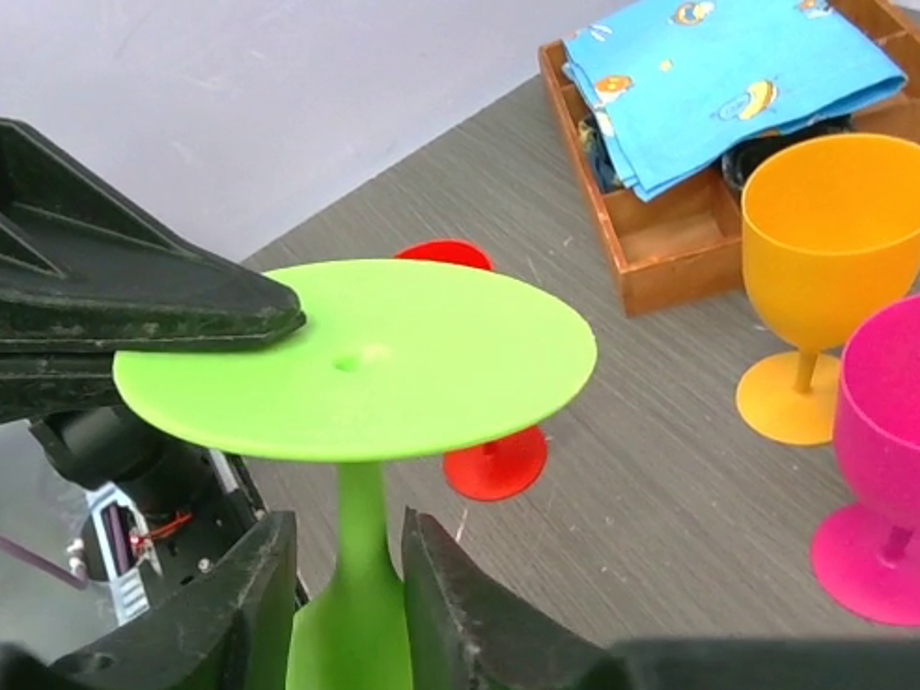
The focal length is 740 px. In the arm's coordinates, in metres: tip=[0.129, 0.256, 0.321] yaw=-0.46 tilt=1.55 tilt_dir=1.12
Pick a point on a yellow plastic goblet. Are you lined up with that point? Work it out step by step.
Yellow plastic goblet: pixel (842, 209)
Spot straight below the gripper: (347, 528)
Offset right in the image: about 0.207 m
Offset up in the image: about 0.253 m
Image right, in the arm's axes = (cos(yaw), sin(yaw)) = (cos(-0.46), sin(-0.46)) = (0.896, -0.444)
Image up, in the arm's axes = (-sin(yaw), cos(yaw)) = (0.444, 0.896)
Move = offset right * image right + offset up * image up = 0.207 * (0.896, -0.444) + 0.253 * (0.444, 0.896) = (0.298, 0.135) m
Target = tip + move = (0.129, 0.256) + (0.298, 0.135) = (0.427, 0.391) m
Distance to move = sqrt(0.298^2 + 0.135^2) = 0.327 m
Lined up (within 0.02 m)? 0.327 >= 0.02, so no
